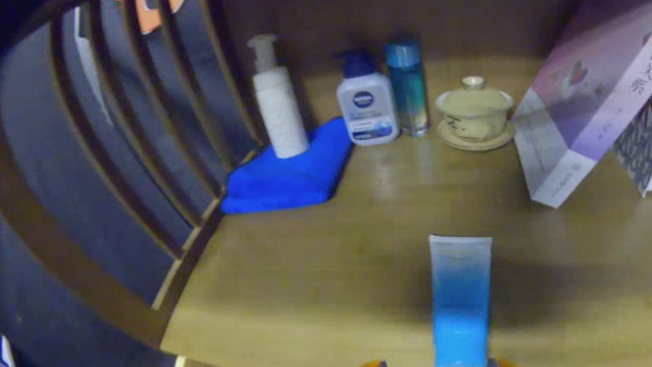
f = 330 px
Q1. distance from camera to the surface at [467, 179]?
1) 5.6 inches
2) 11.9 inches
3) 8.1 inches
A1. 2

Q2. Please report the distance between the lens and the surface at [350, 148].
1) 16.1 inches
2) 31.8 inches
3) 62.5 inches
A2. 1

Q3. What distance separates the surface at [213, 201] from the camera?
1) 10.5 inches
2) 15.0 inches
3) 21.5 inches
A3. 2

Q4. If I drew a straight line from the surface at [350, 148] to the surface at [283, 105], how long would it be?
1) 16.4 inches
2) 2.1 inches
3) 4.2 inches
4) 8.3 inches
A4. 3

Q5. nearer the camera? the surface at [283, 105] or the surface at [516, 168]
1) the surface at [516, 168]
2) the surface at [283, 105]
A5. 1

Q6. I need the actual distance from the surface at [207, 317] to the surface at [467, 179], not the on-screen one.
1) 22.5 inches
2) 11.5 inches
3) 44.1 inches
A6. 2

